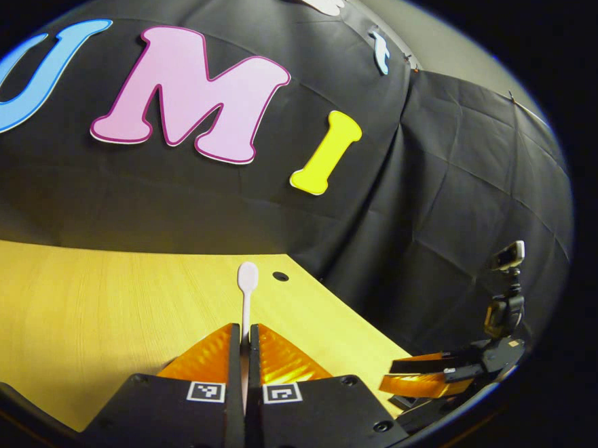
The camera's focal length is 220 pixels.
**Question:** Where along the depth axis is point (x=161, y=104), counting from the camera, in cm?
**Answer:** ~28.4 cm.

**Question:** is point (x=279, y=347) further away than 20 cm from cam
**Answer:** No.

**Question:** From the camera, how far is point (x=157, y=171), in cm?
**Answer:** ~35.8 cm.

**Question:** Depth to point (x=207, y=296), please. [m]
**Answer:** ~0.428 m.

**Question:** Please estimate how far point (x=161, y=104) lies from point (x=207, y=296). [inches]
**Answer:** ~18.5 in.

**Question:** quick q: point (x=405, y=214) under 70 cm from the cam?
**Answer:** No.

